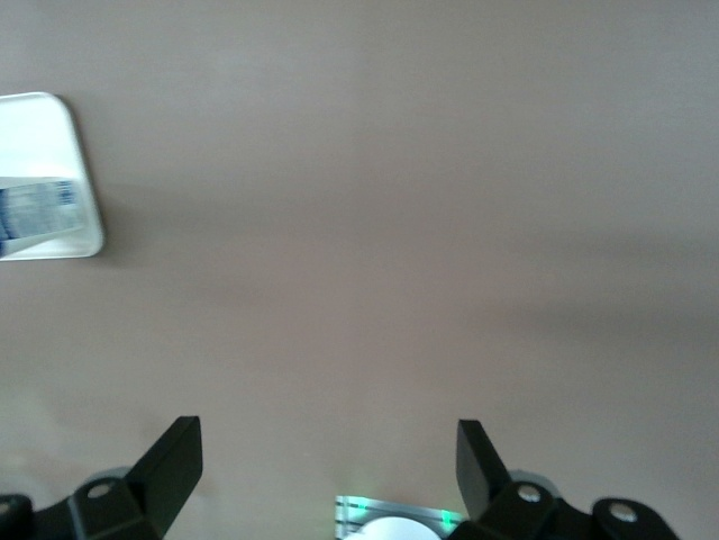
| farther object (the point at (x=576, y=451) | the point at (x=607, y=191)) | point at (x=576, y=451) |
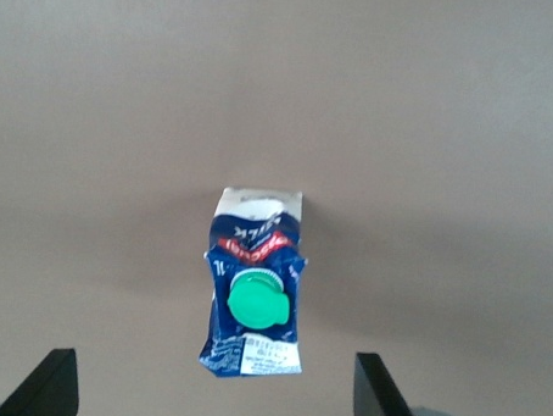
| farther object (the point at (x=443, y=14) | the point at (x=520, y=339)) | point at (x=520, y=339) |
